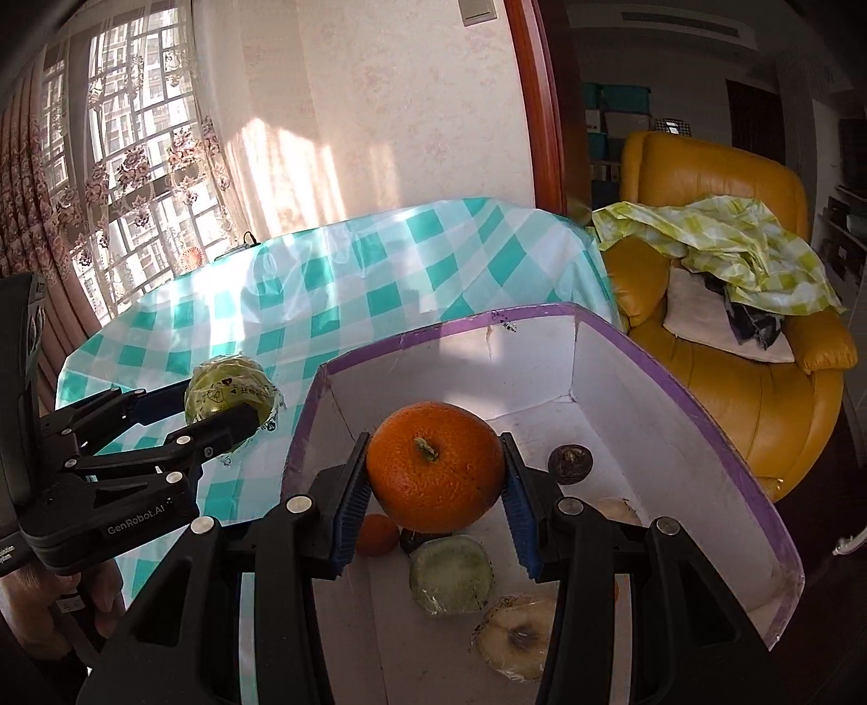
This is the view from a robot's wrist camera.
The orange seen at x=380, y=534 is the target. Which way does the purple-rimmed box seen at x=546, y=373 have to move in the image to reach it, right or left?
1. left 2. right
1. left
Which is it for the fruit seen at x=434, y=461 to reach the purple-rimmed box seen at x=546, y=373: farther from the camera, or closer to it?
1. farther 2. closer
1. farther
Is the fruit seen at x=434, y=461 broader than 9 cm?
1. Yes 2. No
2. No
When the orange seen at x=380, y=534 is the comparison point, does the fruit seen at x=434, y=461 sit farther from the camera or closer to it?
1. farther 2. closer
2. closer
